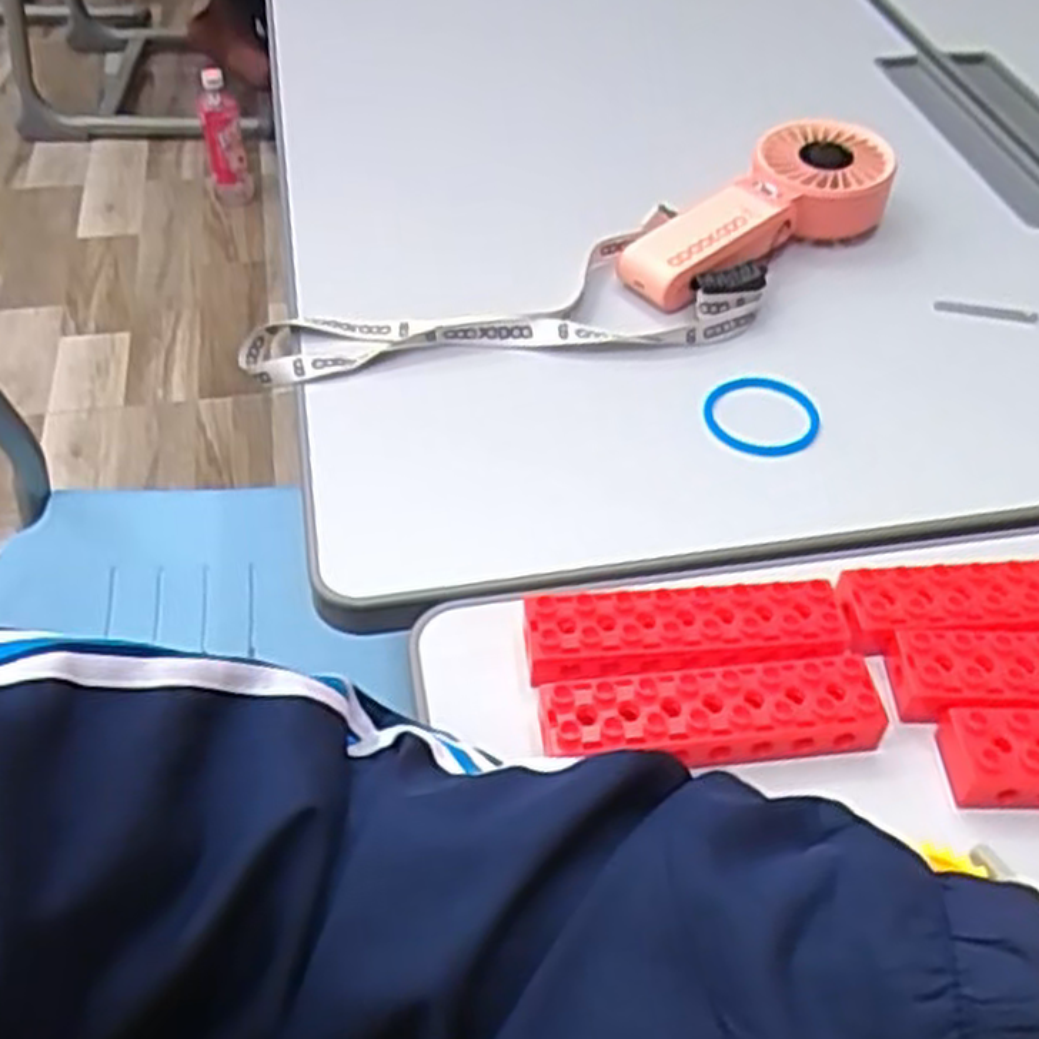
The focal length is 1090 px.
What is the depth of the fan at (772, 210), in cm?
62.2
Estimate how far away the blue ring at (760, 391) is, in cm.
53.9
